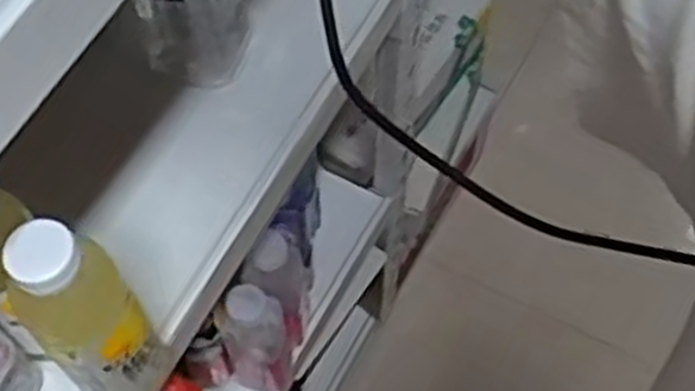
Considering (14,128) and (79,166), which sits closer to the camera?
(14,128)

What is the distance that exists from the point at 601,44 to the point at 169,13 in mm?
463

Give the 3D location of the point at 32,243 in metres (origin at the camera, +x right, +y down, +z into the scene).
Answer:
(-0.171, 0.026, 0.507)

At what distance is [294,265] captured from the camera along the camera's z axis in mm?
1016

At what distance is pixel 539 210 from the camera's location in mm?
1909

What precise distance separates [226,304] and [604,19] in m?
0.679

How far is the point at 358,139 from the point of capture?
130.1 centimetres

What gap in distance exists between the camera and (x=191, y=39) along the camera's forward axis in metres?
0.742

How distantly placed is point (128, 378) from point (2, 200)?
0.143 m

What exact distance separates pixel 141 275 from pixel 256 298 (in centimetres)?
21.7

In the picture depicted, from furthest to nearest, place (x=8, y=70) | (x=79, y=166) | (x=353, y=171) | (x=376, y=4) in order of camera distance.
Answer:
(x=353, y=171) → (x=376, y=4) → (x=79, y=166) → (x=8, y=70)

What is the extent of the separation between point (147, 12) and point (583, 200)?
1.300 metres

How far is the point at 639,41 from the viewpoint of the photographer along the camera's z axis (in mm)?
299

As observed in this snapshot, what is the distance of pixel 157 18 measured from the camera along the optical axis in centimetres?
73.6

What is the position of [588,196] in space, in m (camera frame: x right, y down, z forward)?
(0.468, 0.003, 1.860)

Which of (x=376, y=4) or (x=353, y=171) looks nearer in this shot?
(x=376, y=4)

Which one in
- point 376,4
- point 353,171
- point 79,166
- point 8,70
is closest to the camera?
point 8,70

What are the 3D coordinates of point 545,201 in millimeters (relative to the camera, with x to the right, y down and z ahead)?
(390, 12, 1880)

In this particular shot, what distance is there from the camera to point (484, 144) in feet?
5.887

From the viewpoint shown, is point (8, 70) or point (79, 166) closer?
point (8, 70)

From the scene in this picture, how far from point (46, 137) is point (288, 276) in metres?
0.348

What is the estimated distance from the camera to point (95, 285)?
0.548m

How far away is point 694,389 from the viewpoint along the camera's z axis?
313 millimetres
